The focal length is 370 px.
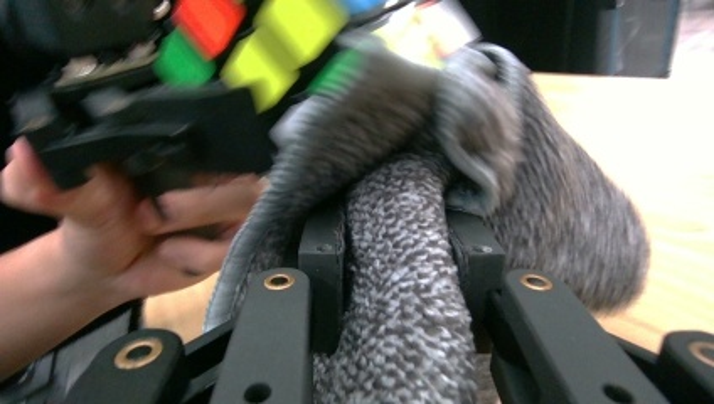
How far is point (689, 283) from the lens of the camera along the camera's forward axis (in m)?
0.21

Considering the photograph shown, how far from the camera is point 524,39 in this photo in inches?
49.41

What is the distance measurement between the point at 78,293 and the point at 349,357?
0.19 m

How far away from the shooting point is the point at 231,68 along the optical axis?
9.0 cm

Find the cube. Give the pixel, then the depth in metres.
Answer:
(268, 42), 0.086 metres

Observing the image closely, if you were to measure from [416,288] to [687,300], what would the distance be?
22.2 cm

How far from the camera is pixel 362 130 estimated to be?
0.10 m

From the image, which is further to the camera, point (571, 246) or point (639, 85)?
point (639, 85)

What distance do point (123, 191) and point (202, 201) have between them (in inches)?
1.21

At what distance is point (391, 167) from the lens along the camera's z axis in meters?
0.09

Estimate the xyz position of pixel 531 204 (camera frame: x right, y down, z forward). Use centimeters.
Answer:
(4.9, 0.0, 10.1)

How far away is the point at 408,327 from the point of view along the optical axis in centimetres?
6.7

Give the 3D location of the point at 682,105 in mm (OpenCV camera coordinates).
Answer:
(329, -98, 365)

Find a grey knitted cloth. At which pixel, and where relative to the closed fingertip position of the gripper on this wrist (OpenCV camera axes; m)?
(404, 278), offset (0.001, 0.007, -0.039)

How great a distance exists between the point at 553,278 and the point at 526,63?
56.90 inches

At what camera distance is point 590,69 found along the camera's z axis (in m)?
1.25

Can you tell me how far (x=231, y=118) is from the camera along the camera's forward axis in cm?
9.1

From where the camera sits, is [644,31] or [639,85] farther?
[644,31]

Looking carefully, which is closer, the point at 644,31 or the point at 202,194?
the point at 202,194
